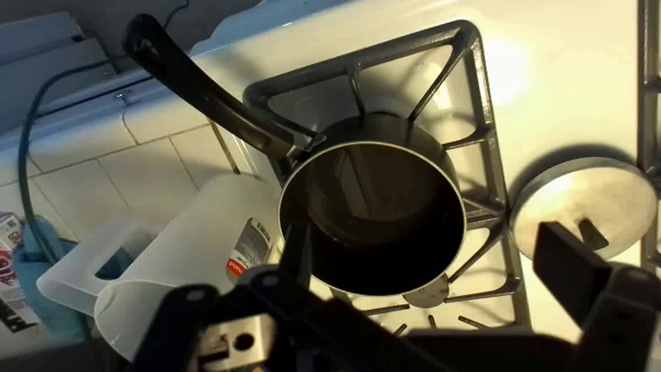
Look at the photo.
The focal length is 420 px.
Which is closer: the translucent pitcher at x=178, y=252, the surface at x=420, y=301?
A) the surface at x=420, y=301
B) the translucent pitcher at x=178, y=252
B
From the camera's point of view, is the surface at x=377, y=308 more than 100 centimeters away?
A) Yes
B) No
B
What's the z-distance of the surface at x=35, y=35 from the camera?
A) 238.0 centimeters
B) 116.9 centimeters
B
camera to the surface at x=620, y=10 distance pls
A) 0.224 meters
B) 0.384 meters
B
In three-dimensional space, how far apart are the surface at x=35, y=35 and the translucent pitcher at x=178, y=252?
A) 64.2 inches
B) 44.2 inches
B
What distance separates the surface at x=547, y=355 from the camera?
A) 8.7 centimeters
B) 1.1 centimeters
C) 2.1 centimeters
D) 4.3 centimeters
A
